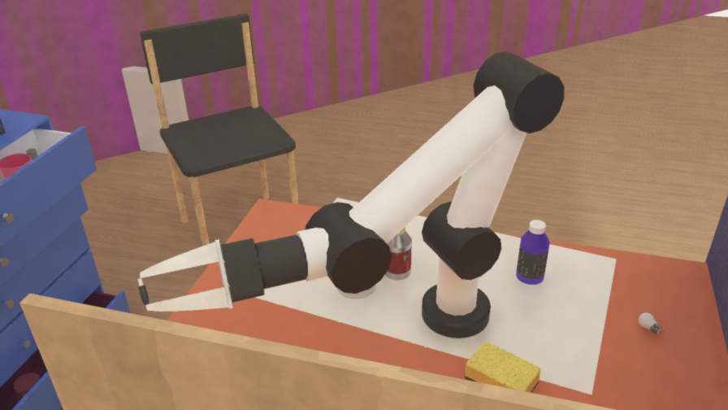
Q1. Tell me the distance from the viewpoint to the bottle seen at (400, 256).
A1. 4.3ft

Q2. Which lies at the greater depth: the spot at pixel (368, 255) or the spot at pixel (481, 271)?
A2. the spot at pixel (481, 271)

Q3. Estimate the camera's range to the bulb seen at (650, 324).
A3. 4.0ft

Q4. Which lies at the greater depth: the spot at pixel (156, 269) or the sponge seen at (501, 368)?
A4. the sponge seen at (501, 368)

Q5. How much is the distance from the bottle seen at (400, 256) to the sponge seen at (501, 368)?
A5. 1.0ft

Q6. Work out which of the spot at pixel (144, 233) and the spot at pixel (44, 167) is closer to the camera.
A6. the spot at pixel (44, 167)

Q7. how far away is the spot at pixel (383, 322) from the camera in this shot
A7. 4.1ft

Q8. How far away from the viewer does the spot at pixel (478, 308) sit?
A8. 4.0ft

